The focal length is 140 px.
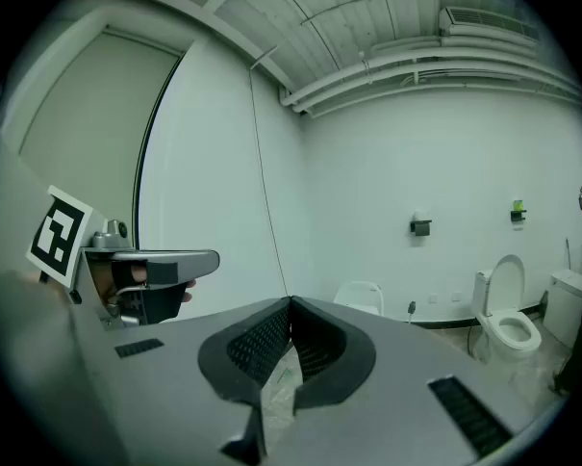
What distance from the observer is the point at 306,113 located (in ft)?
5.330

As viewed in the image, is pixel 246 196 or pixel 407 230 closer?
pixel 246 196

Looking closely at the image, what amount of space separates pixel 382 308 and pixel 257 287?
0.973 meters

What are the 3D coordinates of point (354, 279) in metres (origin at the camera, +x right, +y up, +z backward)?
(0.688, -0.511, -1.471)

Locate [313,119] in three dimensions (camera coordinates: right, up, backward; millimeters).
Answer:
(284, 1470, -1588)

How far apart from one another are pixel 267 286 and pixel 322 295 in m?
0.930

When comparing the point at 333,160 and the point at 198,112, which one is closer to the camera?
the point at 198,112

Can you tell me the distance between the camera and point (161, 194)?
1.709 feet

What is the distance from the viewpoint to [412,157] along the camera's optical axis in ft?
3.415

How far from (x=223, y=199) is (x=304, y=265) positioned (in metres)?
1.034

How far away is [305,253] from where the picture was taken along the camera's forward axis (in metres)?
1.533

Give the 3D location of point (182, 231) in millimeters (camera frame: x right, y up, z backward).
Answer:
(-522, 4, -607)

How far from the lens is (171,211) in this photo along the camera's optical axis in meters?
0.566

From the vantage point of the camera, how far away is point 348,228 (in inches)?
58.29

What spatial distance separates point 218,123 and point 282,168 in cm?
67.3

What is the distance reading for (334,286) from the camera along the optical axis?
1610 mm

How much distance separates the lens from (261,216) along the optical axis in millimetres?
1044

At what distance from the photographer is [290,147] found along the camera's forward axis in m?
1.425

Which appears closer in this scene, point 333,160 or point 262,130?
point 262,130

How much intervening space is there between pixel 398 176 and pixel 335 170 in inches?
26.25

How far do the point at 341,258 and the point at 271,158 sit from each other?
123.7 centimetres
